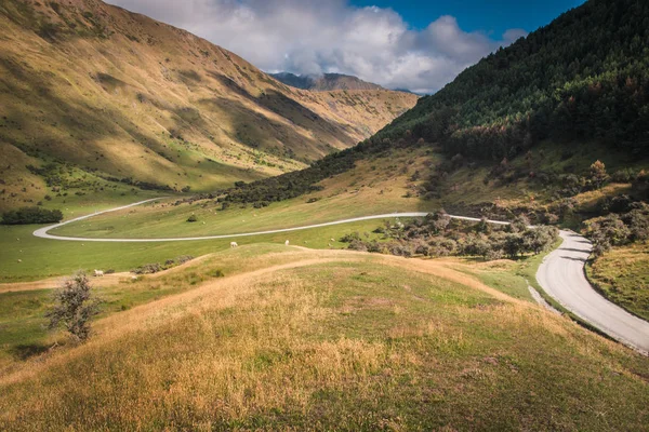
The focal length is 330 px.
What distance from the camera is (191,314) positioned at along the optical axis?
21.4 metres

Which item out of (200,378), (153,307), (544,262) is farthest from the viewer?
(544,262)

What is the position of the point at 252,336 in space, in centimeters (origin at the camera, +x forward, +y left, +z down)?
(1684, 368, 618)

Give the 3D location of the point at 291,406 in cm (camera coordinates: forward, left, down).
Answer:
(1040, 104, 604)

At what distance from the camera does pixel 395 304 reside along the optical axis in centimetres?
2233

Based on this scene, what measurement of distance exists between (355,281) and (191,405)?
19179 mm

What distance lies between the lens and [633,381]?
14047mm

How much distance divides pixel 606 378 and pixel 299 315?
14399 millimetres

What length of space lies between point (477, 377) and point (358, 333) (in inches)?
233

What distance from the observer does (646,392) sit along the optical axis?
13.2 meters

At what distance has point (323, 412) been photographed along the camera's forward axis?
394 inches

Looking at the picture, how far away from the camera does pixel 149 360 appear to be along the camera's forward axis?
1485cm

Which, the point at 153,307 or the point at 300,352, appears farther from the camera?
the point at 153,307

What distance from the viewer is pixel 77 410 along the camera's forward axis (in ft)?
36.8

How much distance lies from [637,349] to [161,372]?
32535 millimetres

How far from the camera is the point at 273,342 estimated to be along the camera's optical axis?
15.8 m

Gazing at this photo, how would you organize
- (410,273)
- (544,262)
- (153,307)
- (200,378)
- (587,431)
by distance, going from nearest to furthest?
(587,431)
(200,378)
(153,307)
(410,273)
(544,262)

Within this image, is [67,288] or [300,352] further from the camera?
[67,288]

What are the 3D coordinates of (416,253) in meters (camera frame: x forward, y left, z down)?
(72.81, -20.48, 8.26)

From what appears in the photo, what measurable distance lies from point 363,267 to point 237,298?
15.3 meters

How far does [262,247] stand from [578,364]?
45.0m

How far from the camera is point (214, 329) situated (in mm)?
18250

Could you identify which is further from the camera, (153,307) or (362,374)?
(153,307)
